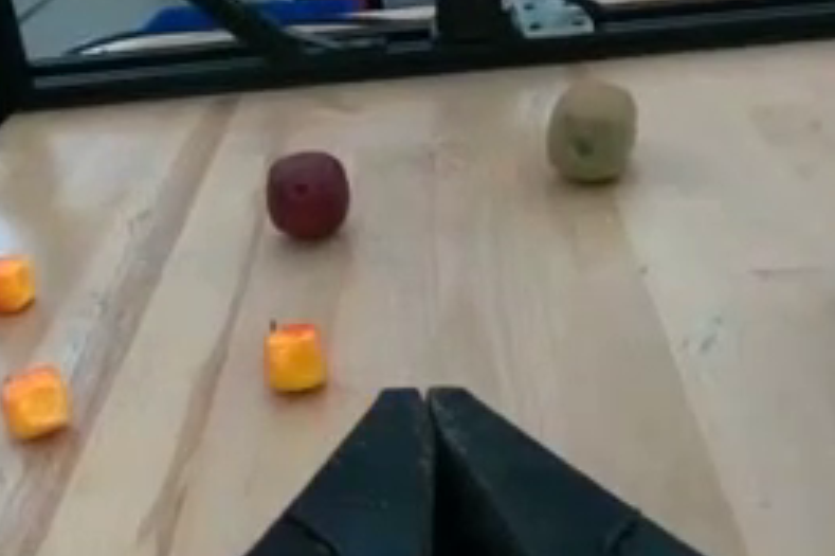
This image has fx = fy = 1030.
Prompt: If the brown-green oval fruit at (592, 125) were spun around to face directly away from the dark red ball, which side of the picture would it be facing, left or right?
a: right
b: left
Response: a

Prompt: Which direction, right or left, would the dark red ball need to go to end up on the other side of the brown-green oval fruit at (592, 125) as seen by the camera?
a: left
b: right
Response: b

